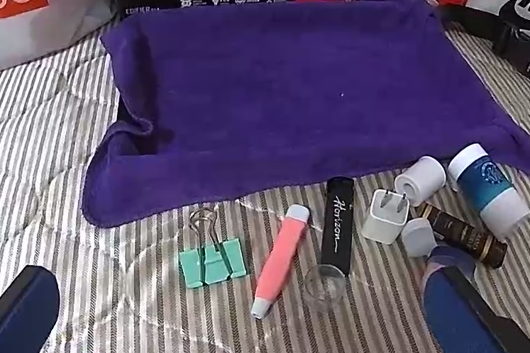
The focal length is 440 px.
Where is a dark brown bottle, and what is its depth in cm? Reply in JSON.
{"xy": [467, 236], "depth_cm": 28.9}
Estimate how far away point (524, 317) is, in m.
0.25
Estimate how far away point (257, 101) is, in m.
0.39
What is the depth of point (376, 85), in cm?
40.7
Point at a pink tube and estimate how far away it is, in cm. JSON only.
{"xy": [280, 261], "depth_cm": 28.0}
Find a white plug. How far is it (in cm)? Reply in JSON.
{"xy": [387, 217], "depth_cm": 28.3}
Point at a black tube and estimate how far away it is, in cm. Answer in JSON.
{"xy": [339, 231], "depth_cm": 29.4}
